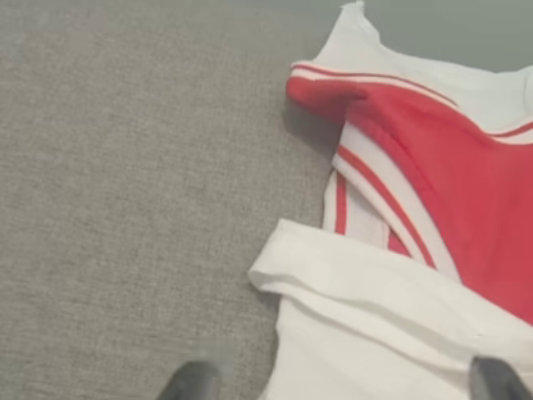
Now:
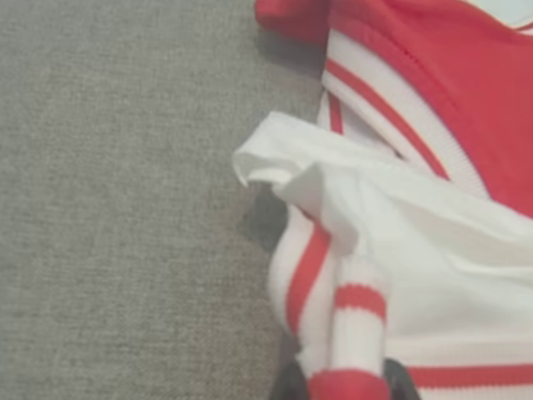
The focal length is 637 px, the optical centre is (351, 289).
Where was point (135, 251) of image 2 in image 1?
[170, 266]
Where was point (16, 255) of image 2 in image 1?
[74, 255]
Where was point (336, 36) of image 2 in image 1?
[350, 128]
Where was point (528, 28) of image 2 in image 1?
[507, 136]
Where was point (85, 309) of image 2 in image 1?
[127, 305]
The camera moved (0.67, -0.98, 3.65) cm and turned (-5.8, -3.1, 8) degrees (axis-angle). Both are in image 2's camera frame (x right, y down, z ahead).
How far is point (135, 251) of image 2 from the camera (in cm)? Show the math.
Match in image 1: (170, 266)
Lens distortion: small
Corrected for the turn = (170, 266) rotated by (5.8, 3.1, -8) degrees = (200, 225)
Parallax in x = 200 − 135 = 65 px
Pixels from centre = 200 − 351 = -151 px
Depth = (focal length × move right − pixels from centre × move ahead) ÷ parallax = (637 × 0.67 − (-151) × 3.65) ÷ 65 = (426.79 − (-551.15)) ÷ 65 = 977.94 ÷ 65 = 15.0 cm
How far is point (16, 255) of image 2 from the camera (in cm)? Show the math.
Match in image 1: (74, 255)
Lens distortion: small
Corrected for the turn = (74, 255) rotated by (5.8, 3.1, -8) degrees = (106, 228)
Parallax in x = 106 − 16 = 90 px
Pixels from centre = 106 − 351 = -245 px
Depth = (focal length × move right − pixels from centre × move ahead) ÷ parallax = (637 × 0.67 − (-245) × 3.65) ÷ 90 = (426.79 − (-894.25)) ÷ 90 = 1321.04 ÷ 90 = 14.7 cm
